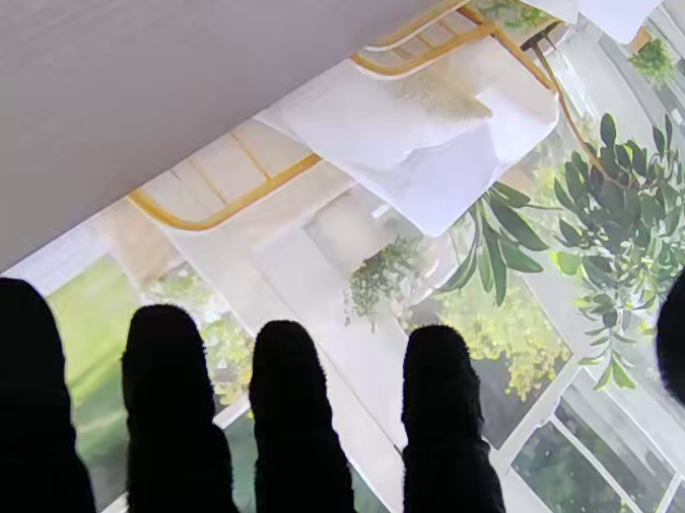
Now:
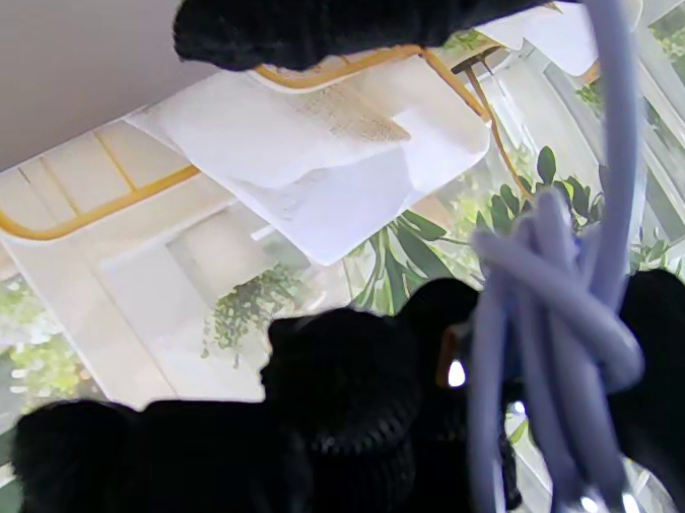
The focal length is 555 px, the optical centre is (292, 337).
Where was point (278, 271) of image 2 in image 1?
[398, 244]
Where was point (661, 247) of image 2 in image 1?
out of view
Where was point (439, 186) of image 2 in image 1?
[521, 157]
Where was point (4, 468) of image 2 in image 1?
hidden
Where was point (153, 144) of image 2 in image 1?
[279, 137]
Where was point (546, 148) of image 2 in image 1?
[607, 115]
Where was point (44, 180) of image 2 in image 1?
[193, 177]
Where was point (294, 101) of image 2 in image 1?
[392, 88]
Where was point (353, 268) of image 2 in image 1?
[458, 237]
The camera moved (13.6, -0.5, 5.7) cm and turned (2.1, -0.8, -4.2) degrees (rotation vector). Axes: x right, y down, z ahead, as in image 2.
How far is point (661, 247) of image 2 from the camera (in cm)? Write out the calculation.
In image 1: out of view, so can't triangulate
Estimated depth ≈ 74.8 cm
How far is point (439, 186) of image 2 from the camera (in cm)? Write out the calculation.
In image 1: (521, 157)
Lens distortion: small
With the camera's turn undone = (521, 157) rotated by (-2.1, 0.8, 4.2) degrees = (539, 196)
Disparity in x = 539 - 439 = 100 px
Pixels from centre = 539 - 292 = 247 px
Depth = (focal length · move right - pixels from centre · move ahead) / disparity = (555 · 13.6 - 247 · 5.7) / 100 = (7548 - 1407.9) / 100 = 6140.1 / 100 = 61.4 cm
